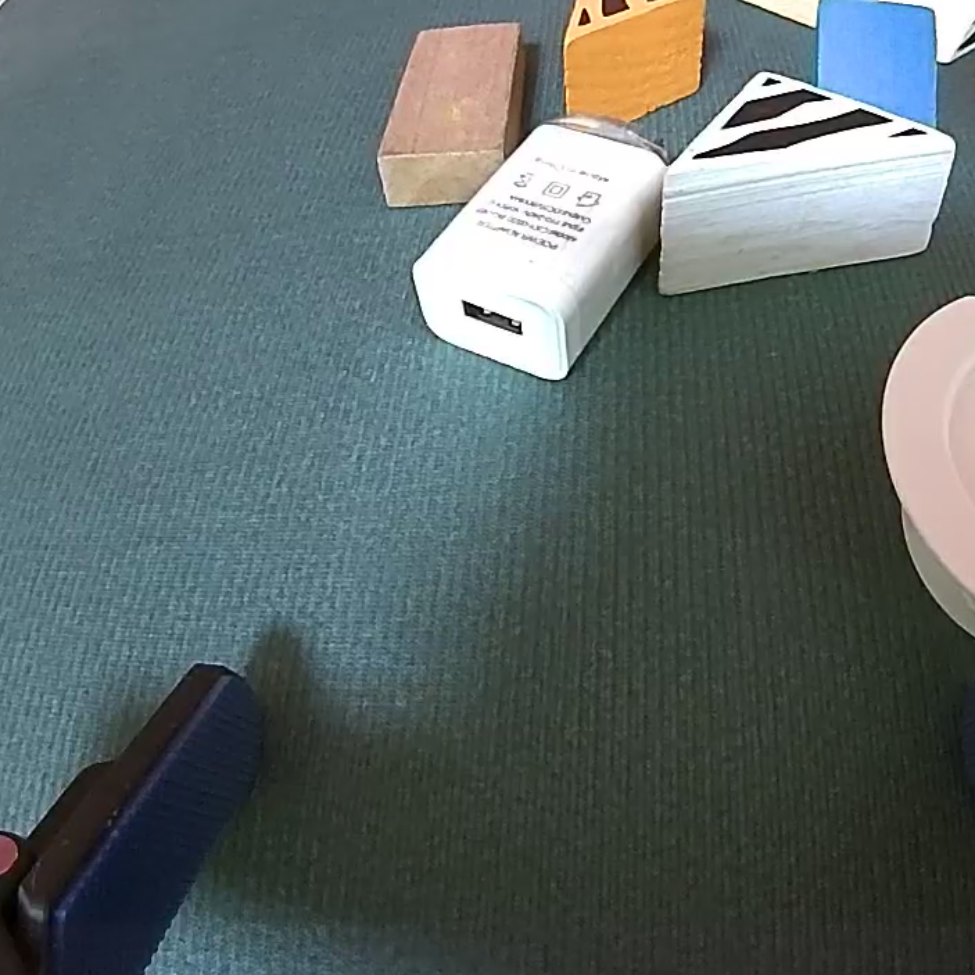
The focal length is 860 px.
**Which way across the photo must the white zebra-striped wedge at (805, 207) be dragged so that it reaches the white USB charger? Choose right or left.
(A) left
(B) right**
A

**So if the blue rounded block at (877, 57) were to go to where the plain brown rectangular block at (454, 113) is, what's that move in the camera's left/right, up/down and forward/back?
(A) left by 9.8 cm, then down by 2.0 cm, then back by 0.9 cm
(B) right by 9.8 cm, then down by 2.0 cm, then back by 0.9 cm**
A

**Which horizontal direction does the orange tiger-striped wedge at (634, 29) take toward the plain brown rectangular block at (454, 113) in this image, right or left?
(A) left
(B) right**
A

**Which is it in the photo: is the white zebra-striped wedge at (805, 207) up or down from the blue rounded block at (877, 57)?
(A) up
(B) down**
B

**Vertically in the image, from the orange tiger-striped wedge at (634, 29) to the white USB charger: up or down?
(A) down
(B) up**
A

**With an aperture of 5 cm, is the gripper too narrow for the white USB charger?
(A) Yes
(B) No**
B

